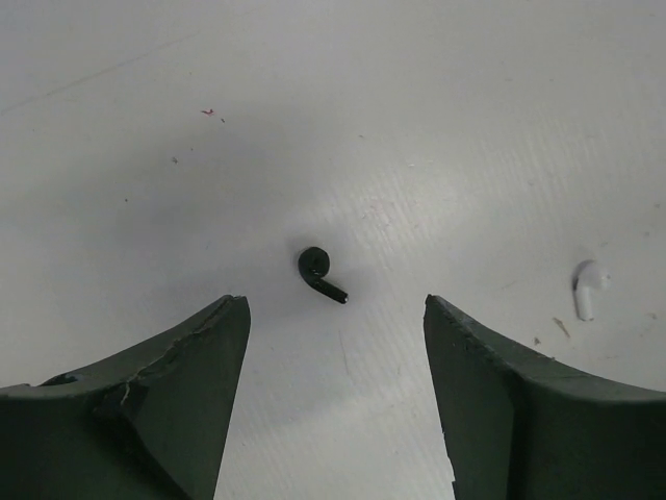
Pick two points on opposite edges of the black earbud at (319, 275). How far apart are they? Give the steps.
Physical size ≈ 2.8 cm
Endpoints: (306, 249), (330, 298)
Apparent size = √((330 − 306)² + (298 − 249)²) = 55 px
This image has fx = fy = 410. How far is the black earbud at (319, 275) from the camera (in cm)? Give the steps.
Depth = focal length × physical size ÷ apparent size = 410 × 2.8 ÷ 55 = 20.9 cm
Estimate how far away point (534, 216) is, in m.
0.22
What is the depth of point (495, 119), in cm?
20.8
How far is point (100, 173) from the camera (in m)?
0.19
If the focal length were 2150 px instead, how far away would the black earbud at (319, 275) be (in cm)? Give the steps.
Depth = focal length × physical size ÷ apparent size = 2150 × 2.8 ÷ 55 = 109.5 cm
